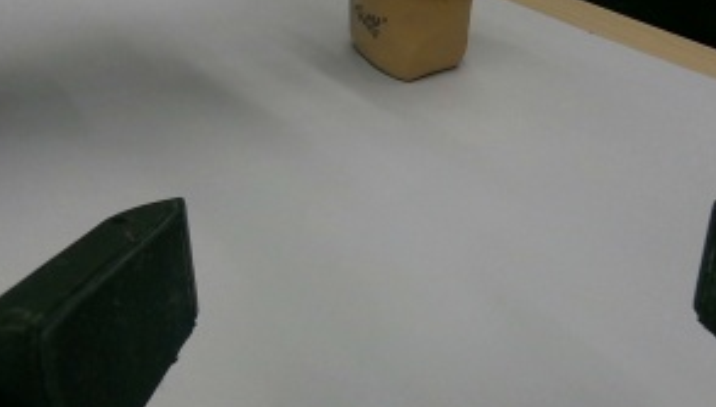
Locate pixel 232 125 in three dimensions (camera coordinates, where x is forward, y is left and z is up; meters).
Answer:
(0.301, 0.070, 0.044)

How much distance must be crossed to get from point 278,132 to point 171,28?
0.525 ft

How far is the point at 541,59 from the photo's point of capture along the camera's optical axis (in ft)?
1.166

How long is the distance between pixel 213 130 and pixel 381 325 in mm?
157

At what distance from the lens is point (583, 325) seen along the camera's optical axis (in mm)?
200

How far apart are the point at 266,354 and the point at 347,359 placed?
2.9cm

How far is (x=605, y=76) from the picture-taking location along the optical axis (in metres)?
0.338

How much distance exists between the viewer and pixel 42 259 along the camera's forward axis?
232mm

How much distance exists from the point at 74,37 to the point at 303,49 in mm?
161

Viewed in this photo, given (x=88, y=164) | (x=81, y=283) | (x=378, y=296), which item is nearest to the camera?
(x=81, y=283)

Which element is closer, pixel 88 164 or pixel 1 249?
pixel 1 249

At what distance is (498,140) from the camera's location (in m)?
0.288

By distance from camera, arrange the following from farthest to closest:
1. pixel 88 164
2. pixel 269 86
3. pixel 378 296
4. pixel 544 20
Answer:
pixel 544 20, pixel 269 86, pixel 88 164, pixel 378 296

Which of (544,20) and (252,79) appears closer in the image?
(252,79)

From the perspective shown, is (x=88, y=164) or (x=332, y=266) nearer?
(x=332, y=266)

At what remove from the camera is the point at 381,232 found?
0.239 meters

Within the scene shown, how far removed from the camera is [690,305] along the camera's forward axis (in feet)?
0.671

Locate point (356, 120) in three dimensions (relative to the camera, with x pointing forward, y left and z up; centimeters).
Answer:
(30.4, 0.0, 4.8)

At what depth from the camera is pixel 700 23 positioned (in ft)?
5.284

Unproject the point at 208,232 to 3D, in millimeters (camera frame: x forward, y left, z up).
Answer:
(241, 66, -13)

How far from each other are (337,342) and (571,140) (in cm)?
17.7

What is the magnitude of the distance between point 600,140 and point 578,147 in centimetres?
1.6

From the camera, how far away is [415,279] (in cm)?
21.9
